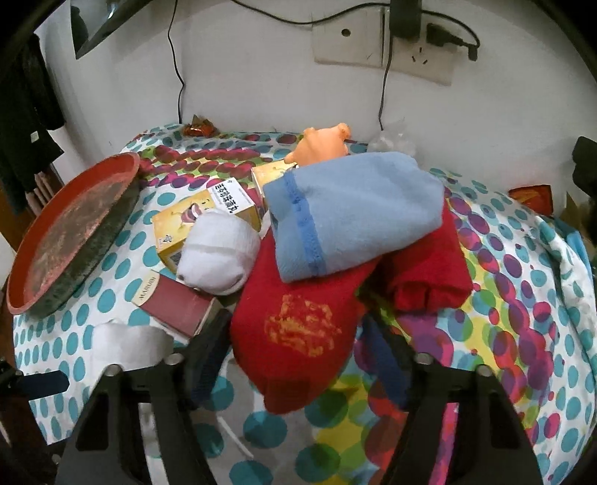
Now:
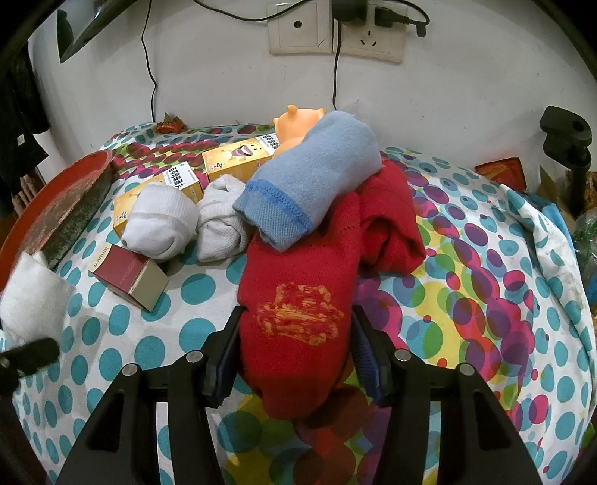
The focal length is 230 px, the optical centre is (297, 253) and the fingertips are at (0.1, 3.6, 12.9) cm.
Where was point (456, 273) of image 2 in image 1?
[496, 308]
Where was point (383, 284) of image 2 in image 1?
[439, 322]
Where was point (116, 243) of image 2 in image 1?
[165, 272]
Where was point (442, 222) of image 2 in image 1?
[485, 256]
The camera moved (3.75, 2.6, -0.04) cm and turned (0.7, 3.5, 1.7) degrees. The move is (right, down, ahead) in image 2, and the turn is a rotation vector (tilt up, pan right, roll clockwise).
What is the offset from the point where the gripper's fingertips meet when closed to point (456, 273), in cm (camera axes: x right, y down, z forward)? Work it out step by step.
Match in image 1: (496, 308)
Lens distortion: too large to triangulate
Depth by eye ≈ 14.1 cm
Right of the camera ≈ 11.8 cm
Down from the camera ≈ 1.5 cm
From the fingertips = (right, down, depth) - fingertips = (11.8, 1.5, 14.1) - (0.1, 3.6, 12.9) = (11.7, -2.1, 1.2) cm
If I closed now, would that point be between the fingertips? no
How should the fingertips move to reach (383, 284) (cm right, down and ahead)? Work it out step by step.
Match in image 1: (439, 322)
Lens distortion: too large to triangulate
Depth by eye ≈ 13.9 cm
Right of the camera ≈ 5.4 cm
Down from the camera ≈ 2.0 cm
From the fingertips = (right, down, depth) - fingertips = (5.4, 2.0, 13.9) - (0.1, 3.6, 12.9) = (5.3, -1.6, 1.0) cm
If I closed now, would that point be between the fingertips? no
